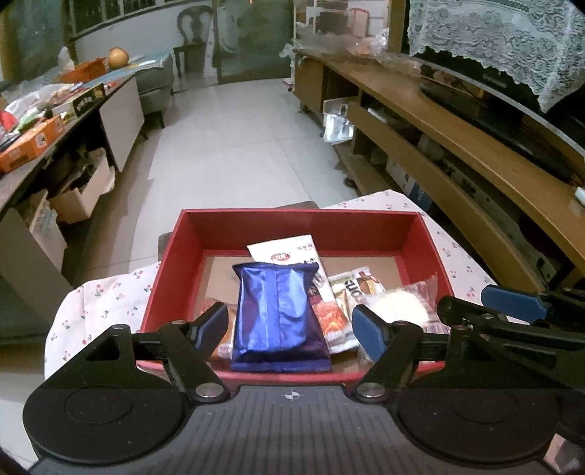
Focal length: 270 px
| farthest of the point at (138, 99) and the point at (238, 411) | The point at (138, 99). |
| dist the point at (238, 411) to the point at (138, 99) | 151 cm. |
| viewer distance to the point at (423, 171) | 48 cm. |
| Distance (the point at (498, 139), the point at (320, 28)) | 122 cm. |
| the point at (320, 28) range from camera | 111 cm. |
